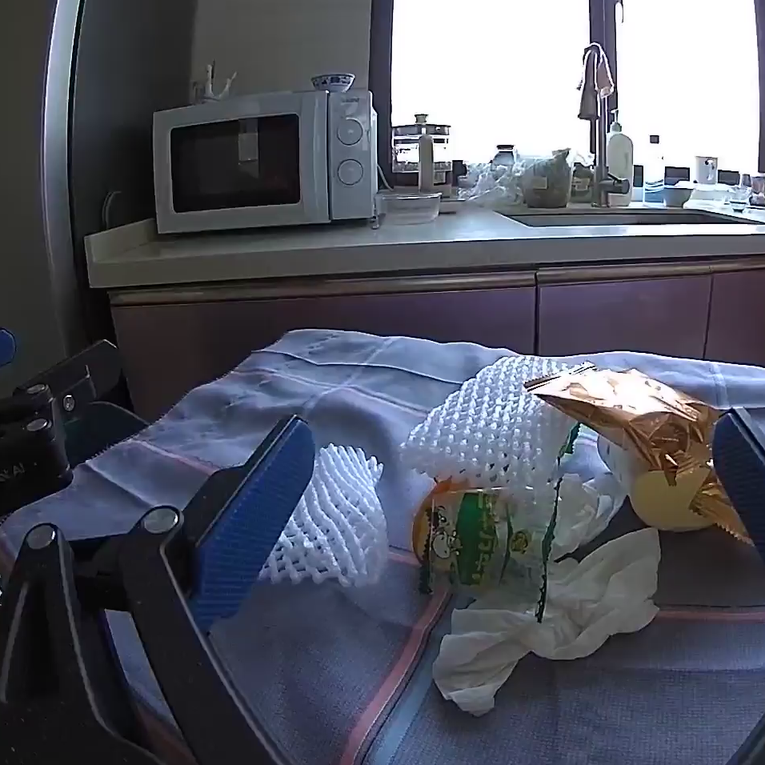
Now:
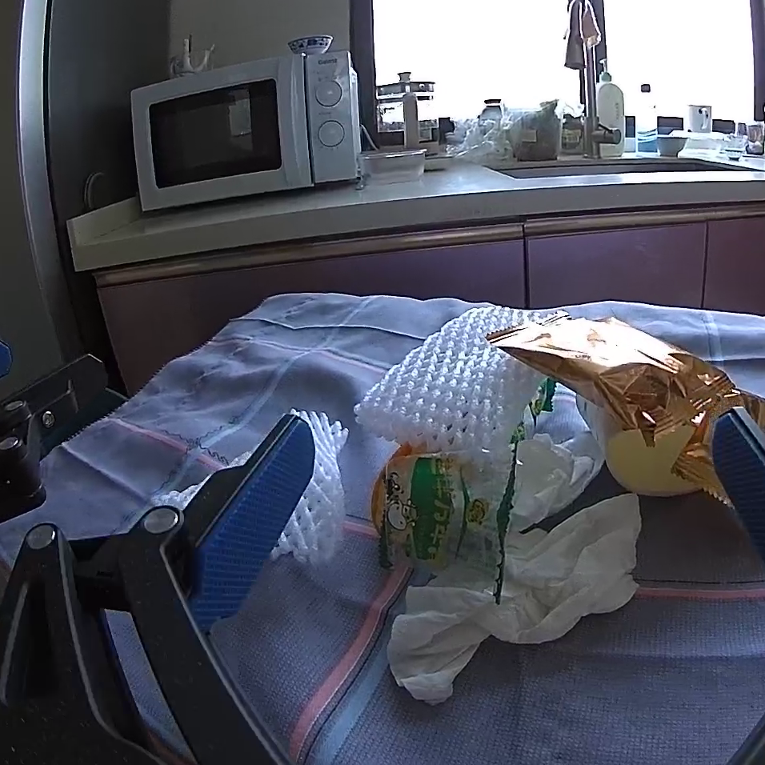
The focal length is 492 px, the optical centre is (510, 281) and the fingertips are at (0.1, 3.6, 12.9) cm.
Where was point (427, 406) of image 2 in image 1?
[471, 446]
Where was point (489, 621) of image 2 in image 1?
[530, 638]
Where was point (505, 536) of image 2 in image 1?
[547, 563]
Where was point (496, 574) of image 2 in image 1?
[538, 597]
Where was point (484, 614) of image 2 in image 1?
[526, 633]
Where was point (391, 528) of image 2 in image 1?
[435, 557]
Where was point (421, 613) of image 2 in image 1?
[466, 633]
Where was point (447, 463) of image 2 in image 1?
[493, 499]
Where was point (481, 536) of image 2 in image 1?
[523, 564]
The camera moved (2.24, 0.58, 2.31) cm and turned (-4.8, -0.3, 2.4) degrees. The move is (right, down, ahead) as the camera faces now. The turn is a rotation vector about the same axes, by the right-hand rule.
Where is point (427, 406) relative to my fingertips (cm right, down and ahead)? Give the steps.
In image 1: (471, 446)
Lens distortion: small
With the camera's turn undone = (471, 446) rotated by (4.8, 0.3, -2.4) degrees = (480, 403)
Parallax in x = 480 - 427 = 53 px
Pixels from centre = 480 - 510 = -30 px
Depth = (focal length · move right - pixels from centre · move ahead) / parallax = (492 · 2.24 - (-30) · 2.31) / 53 = (1102.08 - (-69.3)) / 53 = 1171.38 / 53 = 22.1 cm
Right of the camera ≈ -3.9 cm
Down from the camera ≈ 5.8 cm
Offset = (right, down, depth) - fingertips = (-3.9, 5.8, 22.1) - (0.1, 3.6, 12.9) = (-4.0, 2.2, 9.2) cm
Would the fingertips close on that exact spot? no
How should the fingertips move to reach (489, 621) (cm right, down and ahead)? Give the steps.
In image 1: (530, 638)
Lens distortion: too large to triangulate
Estimated depth ≈ 14.9 cm
Right of the camera ≈ -0.8 cm
Down from the camera ≈ 12.5 cm
Offset = (right, down, depth) - fingertips = (-0.8, 12.5, 14.9) - (0.1, 3.6, 12.9) = (-0.9, 8.9, 2.0) cm
Would the fingertips close on that exact spot? no
